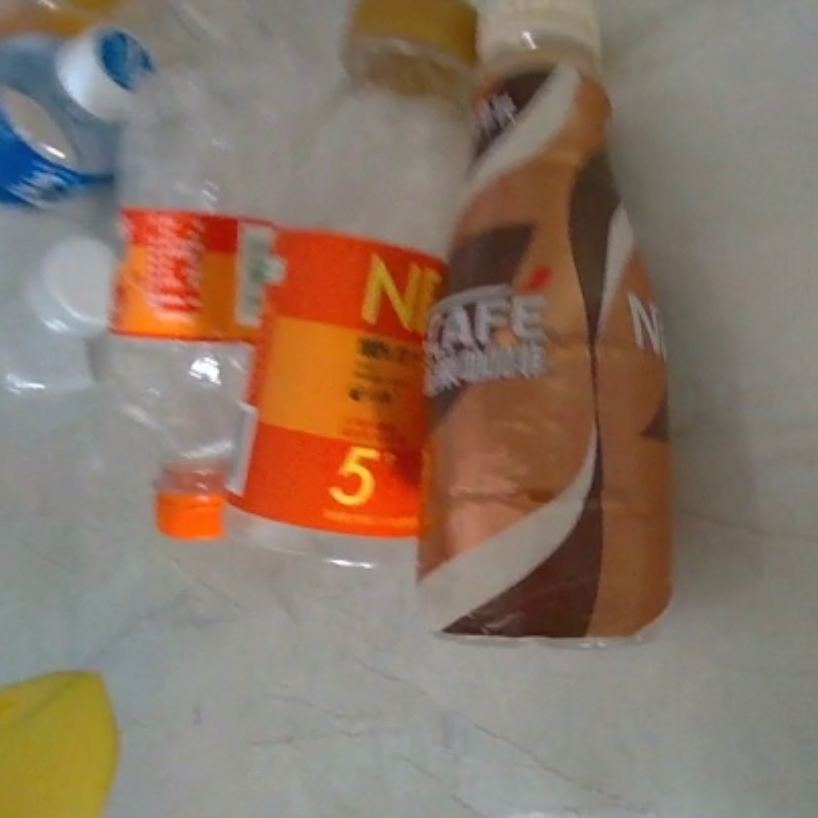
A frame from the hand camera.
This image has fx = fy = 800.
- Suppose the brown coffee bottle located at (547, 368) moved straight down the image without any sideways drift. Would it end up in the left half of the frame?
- No.
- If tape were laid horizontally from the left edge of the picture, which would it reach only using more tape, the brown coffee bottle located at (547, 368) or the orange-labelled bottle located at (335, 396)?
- The brown coffee bottle.
